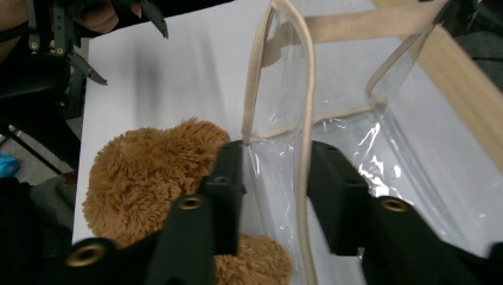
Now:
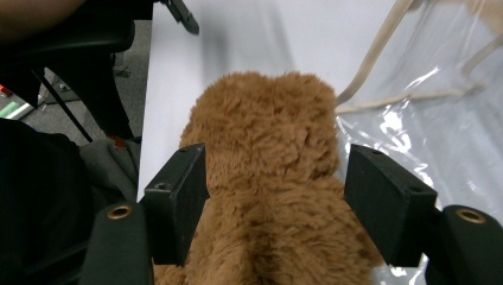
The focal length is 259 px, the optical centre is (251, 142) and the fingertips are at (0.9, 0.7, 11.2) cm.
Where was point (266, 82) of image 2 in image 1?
[150, 142]
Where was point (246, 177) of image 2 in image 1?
[127, 237]
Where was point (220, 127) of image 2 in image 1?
[101, 194]
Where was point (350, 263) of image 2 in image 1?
out of view
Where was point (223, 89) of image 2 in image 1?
[110, 154]
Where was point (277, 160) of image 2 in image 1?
[152, 219]
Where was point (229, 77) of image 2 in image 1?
[120, 139]
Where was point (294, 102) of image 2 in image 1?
[172, 160]
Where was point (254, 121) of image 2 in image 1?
[129, 187]
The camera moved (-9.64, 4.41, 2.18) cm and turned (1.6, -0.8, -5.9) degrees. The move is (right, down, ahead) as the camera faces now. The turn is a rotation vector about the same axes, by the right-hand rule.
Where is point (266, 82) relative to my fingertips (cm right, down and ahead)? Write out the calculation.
In image 1: (150, 142)
Lens distortion: small
With the camera's turn undone = (150, 142) rotated by (-1.6, 0.8, 5.9) degrees = (154, 139)
Parallax in x = 154 − 266 = -112 px
Pixels from centre = 154 − 251 = -97 px
Depth = (focal length × move right − pixels from centre × move ahead) / parallax = (259 × (-9.64) − (-97) × 2.18) / (-112) = (-2496.76 − (-211.46)) / (-112) = -2285.3 / (-112) = 20.4 cm
Right of the camera = (x − centre x) × depth / focal length = (266 − 251) × 20.4 / 259 = 1.2 cm
Down from the camera = (y − centre y) × depth / focal length = (82 − 142) × 20.4 / 259 = -4.7 cm
From the fingertips = (right, down, depth) − fingertips = (1.2, -4.7, 20.4) − (0.9, 0.7, 11.2) = (0.3, -5.4, 9.2) cm
Would the fingertips close on that exact spot? no
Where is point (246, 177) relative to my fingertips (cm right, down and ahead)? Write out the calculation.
In image 1: (127, 237)
Lens distortion: small
With the camera's turn undone = (127, 237) rotated by (-1.6, 0.8, 5.9) degrees = (121, 231)
Parallax in x = 121 − 246 = -125 px
Pixels from centre = 121 − 251 = -130 px
Depth = (focal length × move right − pixels from centre × move ahead) / parallax = (259 × (-9.64) − (-130) × 2.18) / (-125) = (-2496.76 − (-283.4)) / (-125) = -2213.36 / (-125) = 17.7 cm
Right of the camera = (x − centre x) × depth / focal length = (246 − 251) × 17.7 / 259 = -0.3 cm
Down from the camera = (y − centre y) × depth / focal length = (177 − 142) × 17.7 / 259 = 2.4 cm
From the fingertips = (right, down, depth) − fingertips = (-0.3, 2.4, 17.7) − (0.9, 0.7, 11.2) = (-1.2, 1.7, 6.5) cm
Would the fingertips close on that exact spot? no
